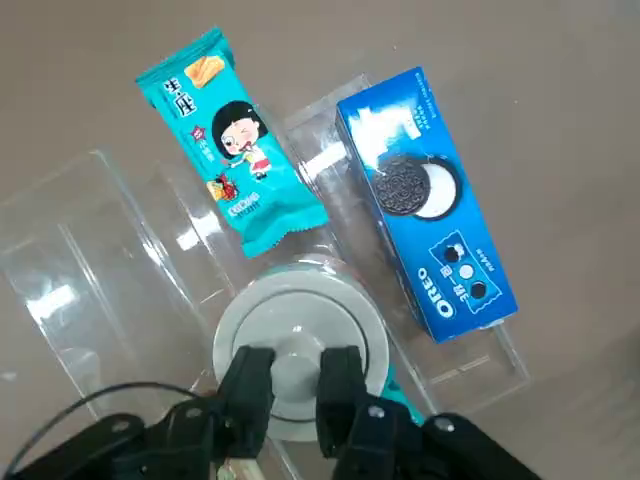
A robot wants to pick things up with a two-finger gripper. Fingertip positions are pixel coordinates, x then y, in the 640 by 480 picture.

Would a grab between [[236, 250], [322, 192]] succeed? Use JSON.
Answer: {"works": false, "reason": "off_balance"}

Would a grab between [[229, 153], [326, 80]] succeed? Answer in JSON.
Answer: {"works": false, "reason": "finger_hits_object"}

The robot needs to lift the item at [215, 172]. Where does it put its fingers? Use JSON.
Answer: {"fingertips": [[193, 183], [288, 125]]}

